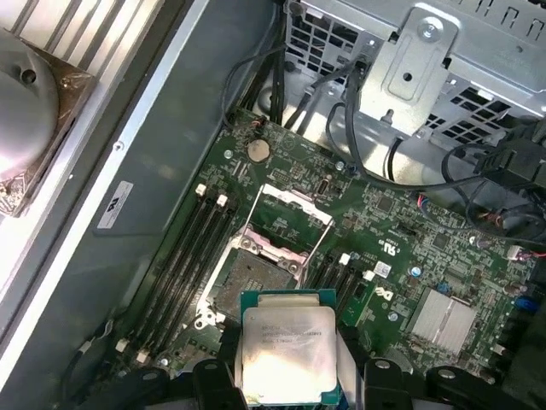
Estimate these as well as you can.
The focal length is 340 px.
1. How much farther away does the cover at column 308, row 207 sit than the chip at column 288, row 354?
14.7 centimetres
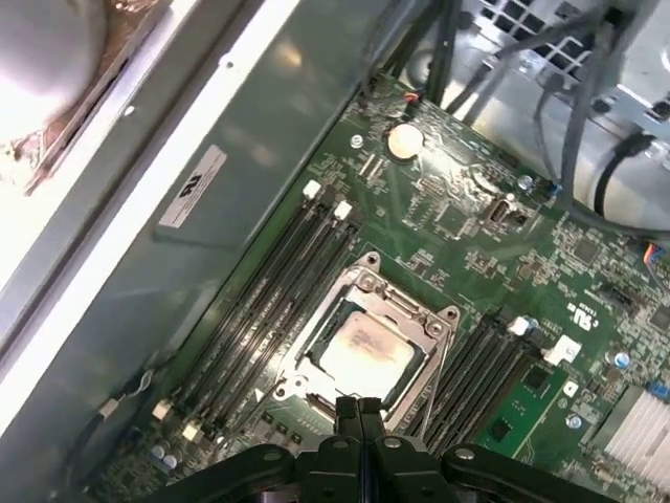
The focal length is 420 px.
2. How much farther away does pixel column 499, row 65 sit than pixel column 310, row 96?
7.4 centimetres
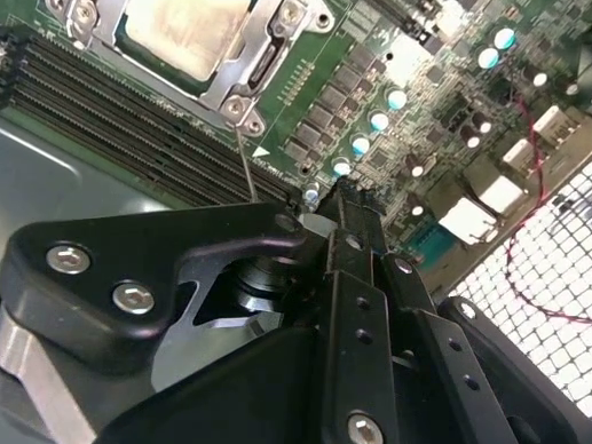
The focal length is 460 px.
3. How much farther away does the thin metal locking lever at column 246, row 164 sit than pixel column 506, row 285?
3.5 centimetres
